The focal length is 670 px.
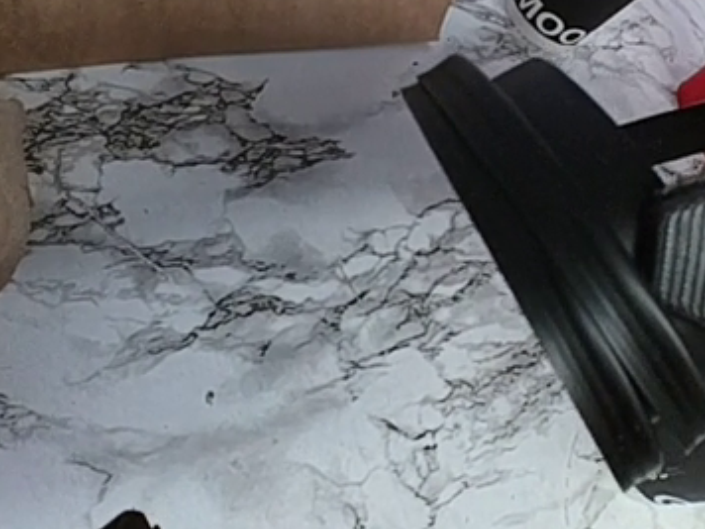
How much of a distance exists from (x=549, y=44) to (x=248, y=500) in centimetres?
36.4

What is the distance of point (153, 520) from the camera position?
0.230 meters

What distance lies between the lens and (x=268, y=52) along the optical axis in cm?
33.9

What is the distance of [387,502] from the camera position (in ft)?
0.887

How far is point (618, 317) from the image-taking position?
85 mm

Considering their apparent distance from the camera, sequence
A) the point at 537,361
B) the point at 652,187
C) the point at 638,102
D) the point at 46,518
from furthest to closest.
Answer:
the point at 638,102, the point at 537,361, the point at 46,518, the point at 652,187

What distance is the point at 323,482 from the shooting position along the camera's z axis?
0.263 metres

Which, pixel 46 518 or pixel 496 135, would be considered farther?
pixel 46 518

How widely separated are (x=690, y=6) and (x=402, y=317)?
1.798 feet

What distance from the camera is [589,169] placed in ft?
0.293

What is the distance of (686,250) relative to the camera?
3.30 inches

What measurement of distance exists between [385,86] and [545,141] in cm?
28.8

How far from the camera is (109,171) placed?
0.276 metres

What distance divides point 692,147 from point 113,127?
23.7 cm

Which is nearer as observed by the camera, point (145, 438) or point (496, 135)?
point (496, 135)

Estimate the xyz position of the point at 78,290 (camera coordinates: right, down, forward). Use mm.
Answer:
(-109, 12, 252)

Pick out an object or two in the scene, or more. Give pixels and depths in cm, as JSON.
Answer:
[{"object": "lid", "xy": [573, 262], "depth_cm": 8.5}]

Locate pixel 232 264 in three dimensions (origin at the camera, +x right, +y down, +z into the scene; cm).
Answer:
(-5.2, 0.0, 28.5)
